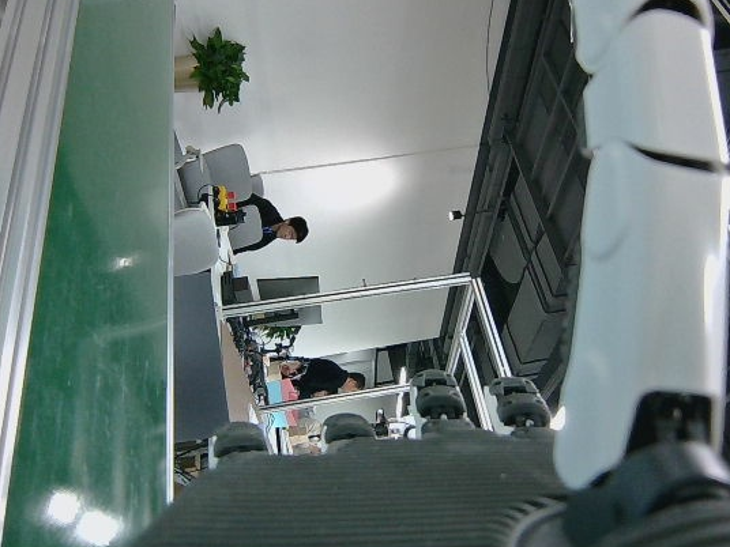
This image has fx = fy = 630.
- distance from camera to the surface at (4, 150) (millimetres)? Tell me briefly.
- Along the camera's viewing axis, the surface at (4, 150) is 338 mm out.
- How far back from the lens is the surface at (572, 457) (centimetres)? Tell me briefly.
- The distance between the lens and the surface at (572, 457) is 8 cm.
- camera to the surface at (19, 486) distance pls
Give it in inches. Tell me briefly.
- From where the picture was taken, the surface at (19, 486) is about 11 in away.
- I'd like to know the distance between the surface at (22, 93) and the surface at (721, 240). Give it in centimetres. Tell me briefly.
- The 3D distance between the surface at (22, 93) and the surface at (721, 240) comes to 38 cm.
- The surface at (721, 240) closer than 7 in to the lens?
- Yes
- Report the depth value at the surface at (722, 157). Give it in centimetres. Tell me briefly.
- The surface at (722, 157) is at a depth of 8 cm.
